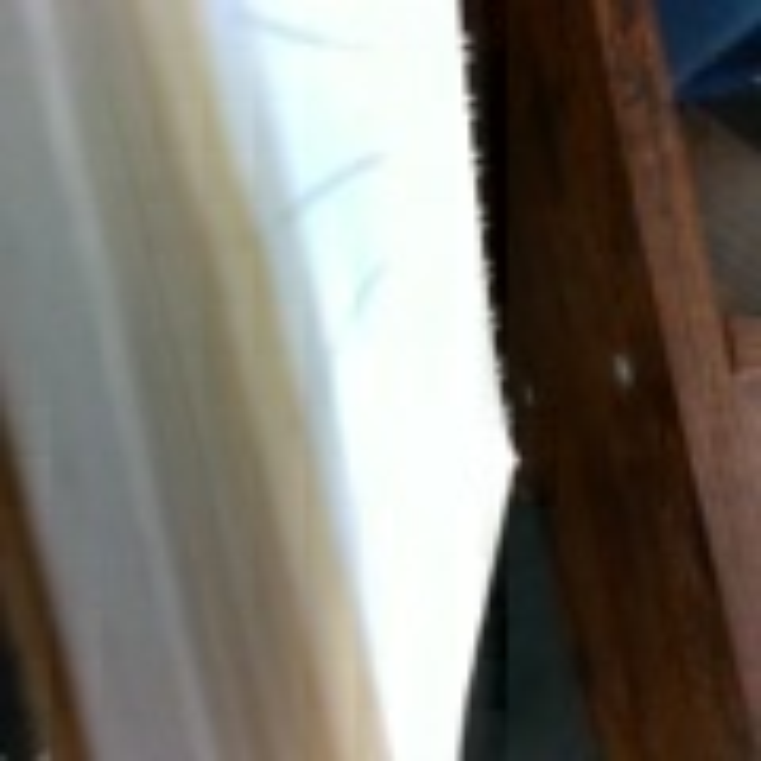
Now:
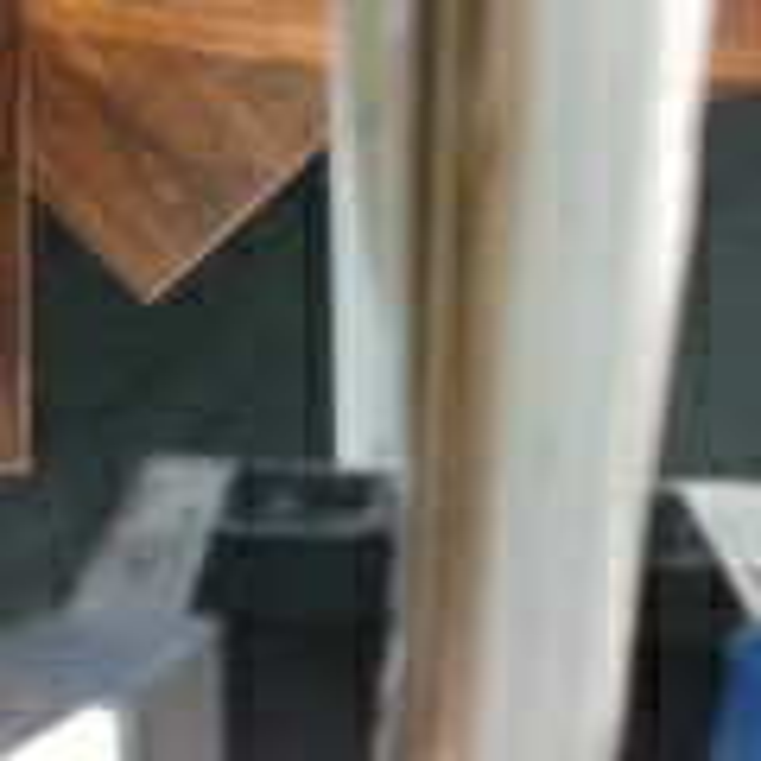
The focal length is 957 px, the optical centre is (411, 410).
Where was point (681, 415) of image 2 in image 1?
out of view
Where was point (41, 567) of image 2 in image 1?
out of view
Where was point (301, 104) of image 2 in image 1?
out of view
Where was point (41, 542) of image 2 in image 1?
out of view
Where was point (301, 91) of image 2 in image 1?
out of view
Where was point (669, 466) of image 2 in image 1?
out of view
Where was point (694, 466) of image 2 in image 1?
out of view
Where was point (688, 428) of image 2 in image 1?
out of view
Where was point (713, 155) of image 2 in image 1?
out of view
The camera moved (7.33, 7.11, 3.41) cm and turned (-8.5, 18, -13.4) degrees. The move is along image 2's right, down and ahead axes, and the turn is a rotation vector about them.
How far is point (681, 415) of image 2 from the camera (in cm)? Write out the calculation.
In image 1: out of view, so can't triangulate
Depth by eye ≈ 66.6 cm
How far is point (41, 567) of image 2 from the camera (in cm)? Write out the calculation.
In image 1: out of view, so can't triangulate
Depth by eye ≈ 67.2 cm
